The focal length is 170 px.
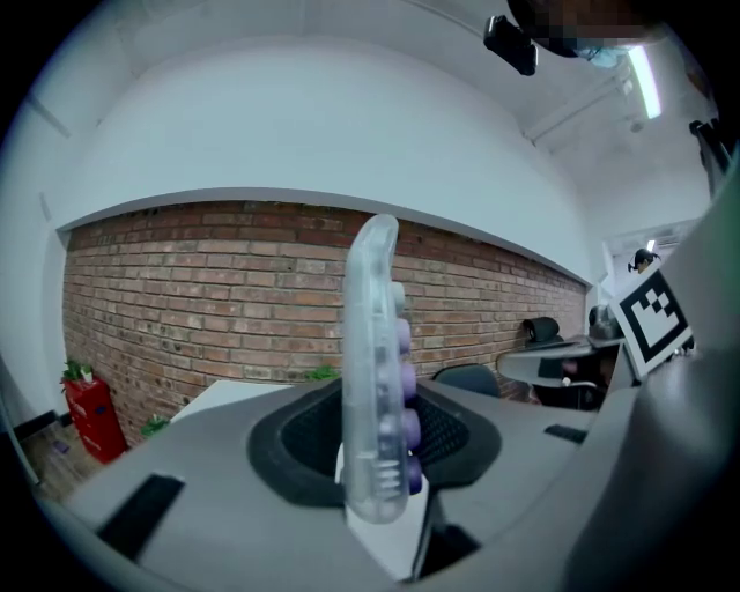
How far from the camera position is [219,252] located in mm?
527

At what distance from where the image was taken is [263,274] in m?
0.572

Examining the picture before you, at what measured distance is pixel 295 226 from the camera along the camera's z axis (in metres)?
0.606

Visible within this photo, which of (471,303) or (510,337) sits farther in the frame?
(510,337)

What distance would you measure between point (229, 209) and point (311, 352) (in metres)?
0.648

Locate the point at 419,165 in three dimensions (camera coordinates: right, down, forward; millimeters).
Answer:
(195, -519, 591)

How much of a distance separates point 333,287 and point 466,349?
0.707 m

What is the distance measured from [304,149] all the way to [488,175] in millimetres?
896

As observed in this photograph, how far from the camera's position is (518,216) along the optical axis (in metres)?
0.775

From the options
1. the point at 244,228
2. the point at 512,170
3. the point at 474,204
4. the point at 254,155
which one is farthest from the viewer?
the point at 512,170

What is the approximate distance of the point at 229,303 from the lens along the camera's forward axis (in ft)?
1.752

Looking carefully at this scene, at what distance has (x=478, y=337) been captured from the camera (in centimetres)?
81.5

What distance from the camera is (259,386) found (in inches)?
20.70

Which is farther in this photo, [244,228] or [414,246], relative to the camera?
[414,246]

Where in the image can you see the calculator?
[376, 371]

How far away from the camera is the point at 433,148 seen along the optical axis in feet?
2.021

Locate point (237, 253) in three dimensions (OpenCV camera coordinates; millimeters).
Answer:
(-494, -154, 547)

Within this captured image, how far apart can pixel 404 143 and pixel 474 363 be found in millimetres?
1088
